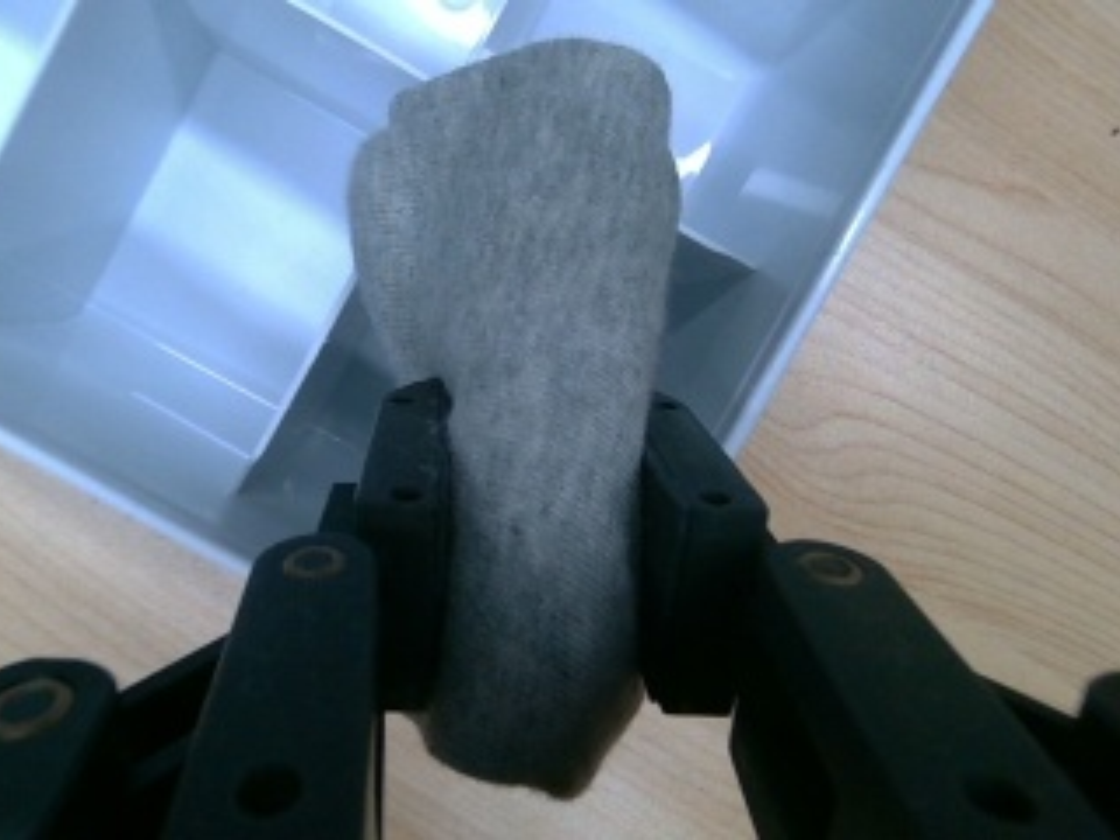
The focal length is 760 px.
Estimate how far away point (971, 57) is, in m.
0.184
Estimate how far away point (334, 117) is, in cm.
17.8
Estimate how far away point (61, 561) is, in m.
0.188
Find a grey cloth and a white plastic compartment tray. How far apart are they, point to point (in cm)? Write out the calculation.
Grey cloth: pixel (512, 176), depth: about 8.4 cm
White plastic compartment tray: pixel (36, 176), depth: about 13.8 cm
Gap in the image plane: about 8.5 cm
Depth gap = 13.8 - 8.4 = 5.4 cm
Total distance = sqrt(gap in the image plane^2 + depth gap^2) = sqrt(8.5^2 + 5.4^2) = 10.1 cm
